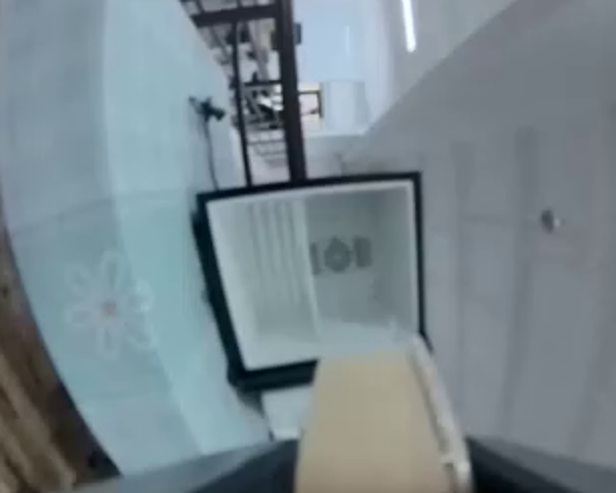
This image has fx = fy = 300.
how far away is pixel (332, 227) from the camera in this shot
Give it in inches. Close to 32.3 inches.
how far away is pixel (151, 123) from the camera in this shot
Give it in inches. Close to 18.9 inches.
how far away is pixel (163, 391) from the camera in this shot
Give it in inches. Close to 16.3 inches.
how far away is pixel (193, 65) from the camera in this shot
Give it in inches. Close to 27.4 inches.
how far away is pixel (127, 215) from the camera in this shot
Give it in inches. Close to 15.4 inches.
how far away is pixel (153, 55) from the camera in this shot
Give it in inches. Close to 19.1 inches.
